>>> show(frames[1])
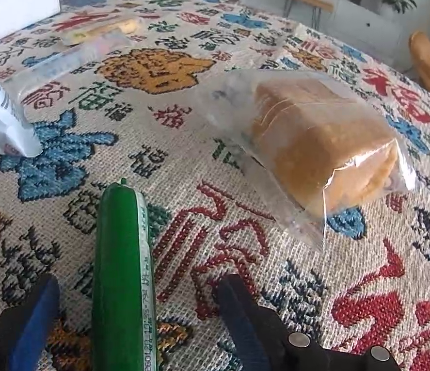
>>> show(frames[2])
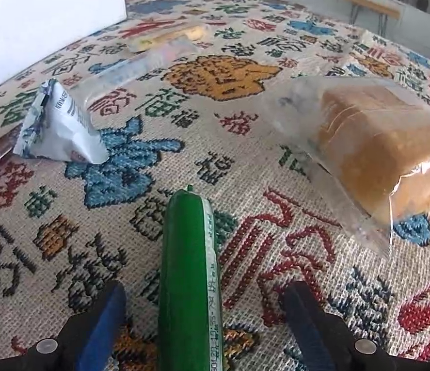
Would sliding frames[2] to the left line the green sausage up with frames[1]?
yes
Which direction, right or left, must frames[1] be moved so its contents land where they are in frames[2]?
right
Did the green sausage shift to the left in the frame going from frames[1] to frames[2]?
no
